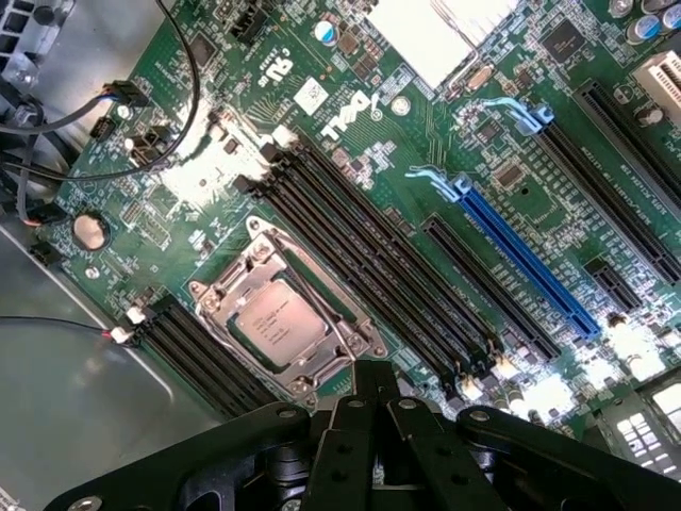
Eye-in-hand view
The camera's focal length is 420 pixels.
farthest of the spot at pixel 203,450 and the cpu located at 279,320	cpu located at 279,320
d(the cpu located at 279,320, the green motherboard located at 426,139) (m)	0.120
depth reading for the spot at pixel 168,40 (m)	0.201
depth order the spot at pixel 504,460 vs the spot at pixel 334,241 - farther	spot at pixel 334,241
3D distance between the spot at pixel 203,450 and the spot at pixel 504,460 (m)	0.067
